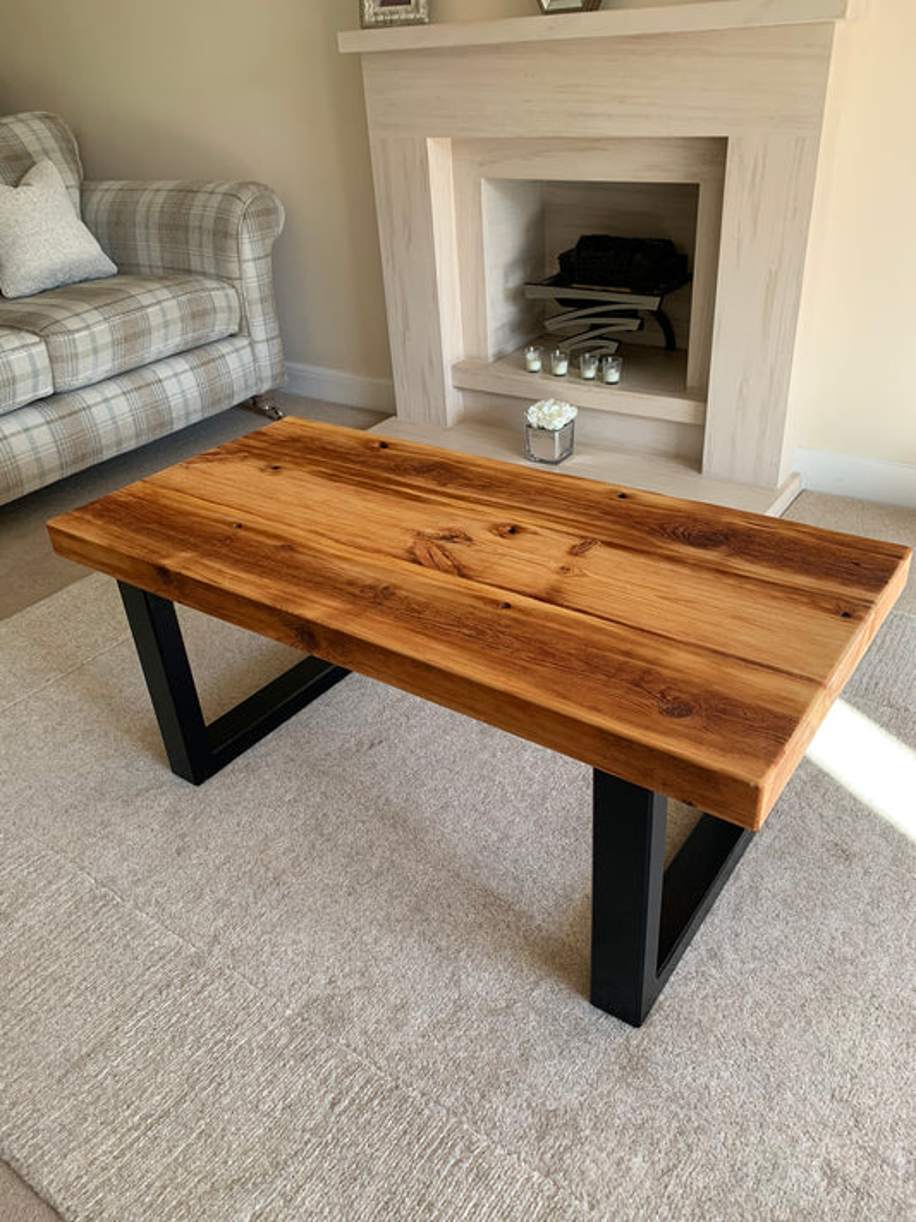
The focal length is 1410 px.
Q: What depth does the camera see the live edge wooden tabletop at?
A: Approximately 5.9 feet.
